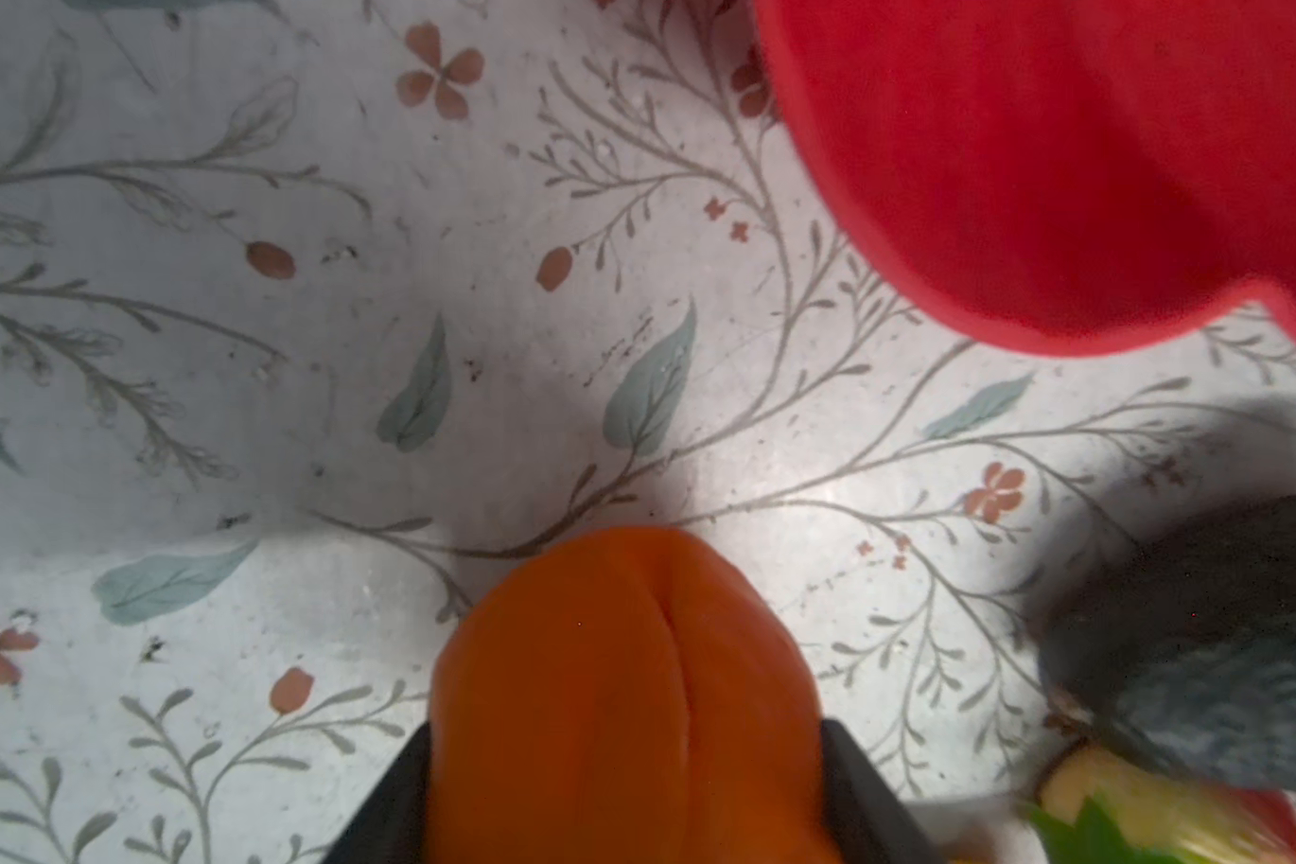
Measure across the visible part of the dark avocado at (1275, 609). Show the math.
True size ≈ 6.2 cm
Edges: (1263, 788), (1284, 497)
Size in pixels = √((1284 − 1263)² + (788 − 497)²) = 292 px
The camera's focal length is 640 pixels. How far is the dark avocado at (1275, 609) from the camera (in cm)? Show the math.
Distance from the camera = focal length × true size ÷ size in pixels = 640 × 6.2 ÷ 292 = 13.6 cm
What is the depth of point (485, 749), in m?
0.079
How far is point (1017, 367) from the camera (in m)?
0.143
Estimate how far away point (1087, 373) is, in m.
0.147
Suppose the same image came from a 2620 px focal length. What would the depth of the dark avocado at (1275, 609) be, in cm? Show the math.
Distance from the camera = focal length × true size ÷ size in pixels = 2620 × 6.2 ÷ 292 = 55.6 cm
